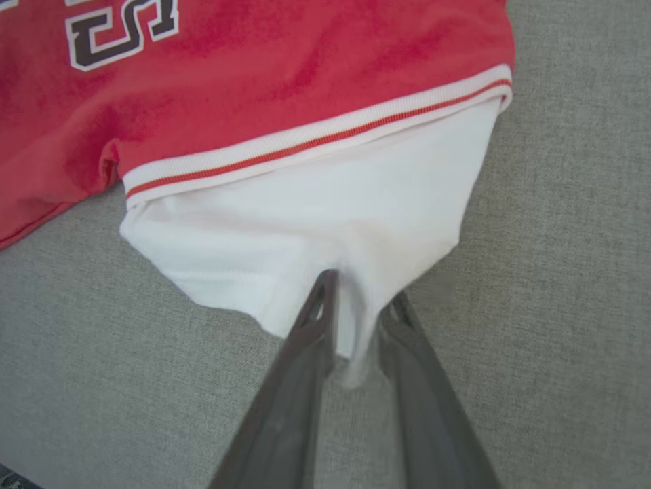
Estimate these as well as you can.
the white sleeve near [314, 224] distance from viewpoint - 12.9 cm.
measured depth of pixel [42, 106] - 19.0 cm.
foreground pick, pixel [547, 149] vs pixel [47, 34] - Pixel [547, 149].
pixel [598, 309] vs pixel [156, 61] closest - Pixel [598, 309].
